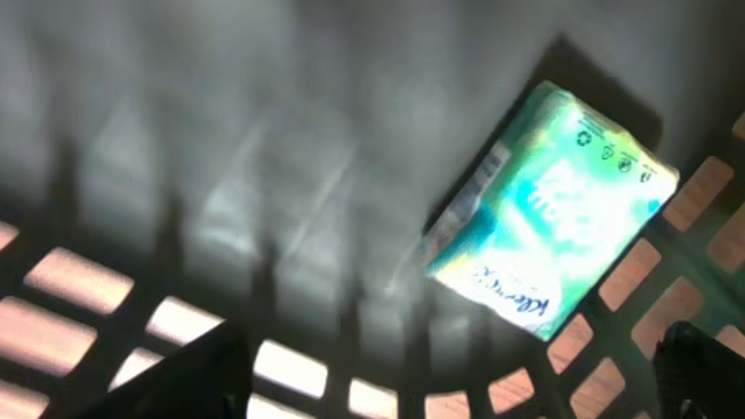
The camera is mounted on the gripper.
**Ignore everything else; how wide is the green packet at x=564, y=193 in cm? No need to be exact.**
7

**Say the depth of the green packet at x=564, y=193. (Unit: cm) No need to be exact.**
16

